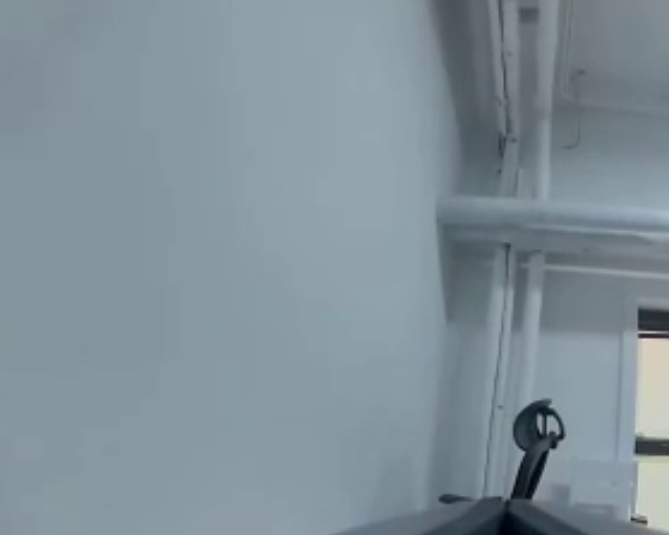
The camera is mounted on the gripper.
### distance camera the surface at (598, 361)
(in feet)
5.2 ft

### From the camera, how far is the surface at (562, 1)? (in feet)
4.9 ft

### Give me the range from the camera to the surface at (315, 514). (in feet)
3.0 ft

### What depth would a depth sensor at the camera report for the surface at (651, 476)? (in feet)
4.6 ft

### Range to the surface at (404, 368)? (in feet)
5.0 ft

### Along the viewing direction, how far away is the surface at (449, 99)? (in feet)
6.2 ft

